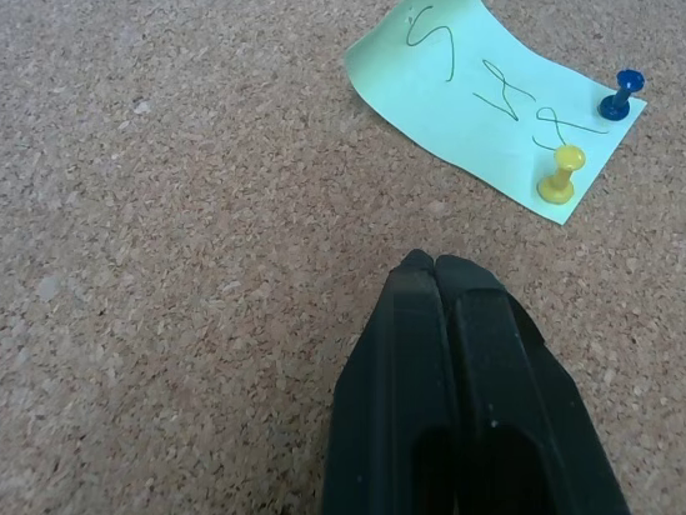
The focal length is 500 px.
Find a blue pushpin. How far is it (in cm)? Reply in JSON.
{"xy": [619, 94], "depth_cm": 12.6}
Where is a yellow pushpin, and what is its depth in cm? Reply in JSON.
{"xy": [562, 171], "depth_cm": 11.0}
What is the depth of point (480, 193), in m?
0.120
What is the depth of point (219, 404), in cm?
9.4
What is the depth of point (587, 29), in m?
0.153
